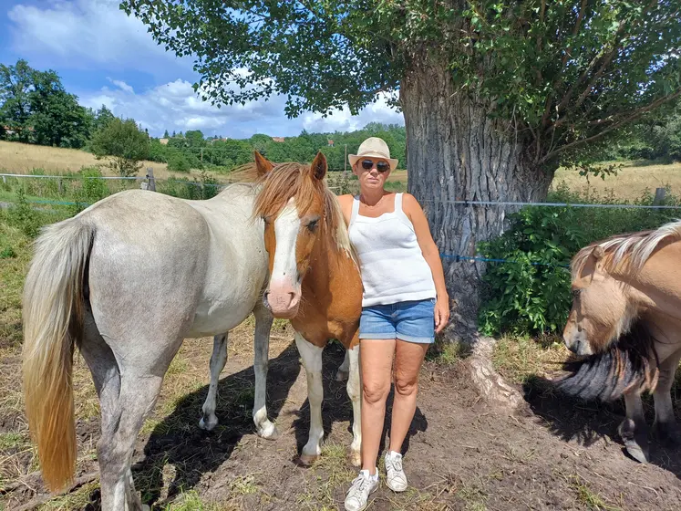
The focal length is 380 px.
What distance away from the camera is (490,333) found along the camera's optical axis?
3.85m

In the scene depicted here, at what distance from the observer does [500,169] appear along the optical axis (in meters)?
3.94

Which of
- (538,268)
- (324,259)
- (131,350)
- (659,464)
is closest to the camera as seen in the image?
(131,350)

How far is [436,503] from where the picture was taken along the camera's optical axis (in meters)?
2.32

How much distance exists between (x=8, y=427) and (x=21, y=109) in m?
60.8

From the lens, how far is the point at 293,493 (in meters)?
2.44

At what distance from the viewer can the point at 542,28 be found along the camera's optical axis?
288 centimetres

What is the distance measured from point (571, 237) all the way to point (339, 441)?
2736 millimetres

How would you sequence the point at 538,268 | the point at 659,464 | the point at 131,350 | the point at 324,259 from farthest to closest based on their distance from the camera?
1. the point at 538,268
2. the point at 659,464
3. the point at 324,259
4. the point at 131,350

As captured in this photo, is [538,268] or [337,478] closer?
[337,478]

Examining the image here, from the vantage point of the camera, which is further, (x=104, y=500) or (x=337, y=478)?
(x=337, y=478)

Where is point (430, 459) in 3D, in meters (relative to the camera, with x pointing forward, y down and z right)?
(2.73, 1.45, 0.64)

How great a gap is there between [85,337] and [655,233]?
11.5 ft

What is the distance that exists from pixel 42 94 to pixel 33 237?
55561mm

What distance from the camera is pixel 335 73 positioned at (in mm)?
5012

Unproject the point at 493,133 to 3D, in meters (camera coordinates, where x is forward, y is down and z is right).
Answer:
(3.86, -1.22, 1.54)

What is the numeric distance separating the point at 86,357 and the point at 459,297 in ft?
11.0

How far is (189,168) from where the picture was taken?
1914cm

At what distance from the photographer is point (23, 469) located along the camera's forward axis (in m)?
2.58

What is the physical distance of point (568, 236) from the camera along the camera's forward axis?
367cm

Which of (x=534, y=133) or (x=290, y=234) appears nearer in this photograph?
(x=290, y=234)

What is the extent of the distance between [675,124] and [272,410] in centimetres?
2427

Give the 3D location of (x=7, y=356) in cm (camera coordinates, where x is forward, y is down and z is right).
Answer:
(404, 106, -351)
